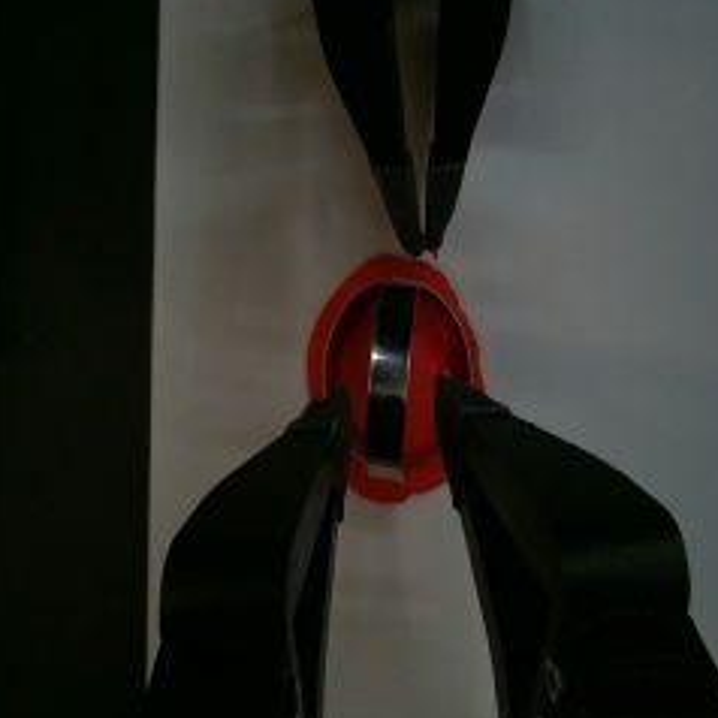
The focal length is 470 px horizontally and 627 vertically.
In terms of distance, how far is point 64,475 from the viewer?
0.732ft

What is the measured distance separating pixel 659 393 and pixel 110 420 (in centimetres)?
24.0

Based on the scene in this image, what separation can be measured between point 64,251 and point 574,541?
0.238m

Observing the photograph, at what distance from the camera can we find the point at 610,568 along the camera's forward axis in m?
0.070

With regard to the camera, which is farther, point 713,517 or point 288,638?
point 713,517

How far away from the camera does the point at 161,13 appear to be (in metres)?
0.218

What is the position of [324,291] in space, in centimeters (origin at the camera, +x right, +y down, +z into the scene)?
(-1.5, -2.2, 20.7)

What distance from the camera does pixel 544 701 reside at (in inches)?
3.14

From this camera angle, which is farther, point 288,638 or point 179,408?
point 179,408

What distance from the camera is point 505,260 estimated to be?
0.647ft

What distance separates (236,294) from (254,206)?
0.100 feet

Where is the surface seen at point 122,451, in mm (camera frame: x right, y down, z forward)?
(-110, 32, 219)

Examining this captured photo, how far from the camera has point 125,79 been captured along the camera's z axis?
0.723ft

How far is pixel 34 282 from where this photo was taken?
0.740 ft

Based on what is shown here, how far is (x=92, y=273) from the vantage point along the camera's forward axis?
8.73 inches

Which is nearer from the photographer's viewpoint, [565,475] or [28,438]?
[565,475]

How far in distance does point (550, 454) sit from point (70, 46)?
0.830 feet

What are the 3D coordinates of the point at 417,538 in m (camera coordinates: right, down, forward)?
(0.025, 0.057, 0.201)

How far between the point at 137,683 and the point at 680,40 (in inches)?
12.40

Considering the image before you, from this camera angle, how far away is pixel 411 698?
0.660 feet
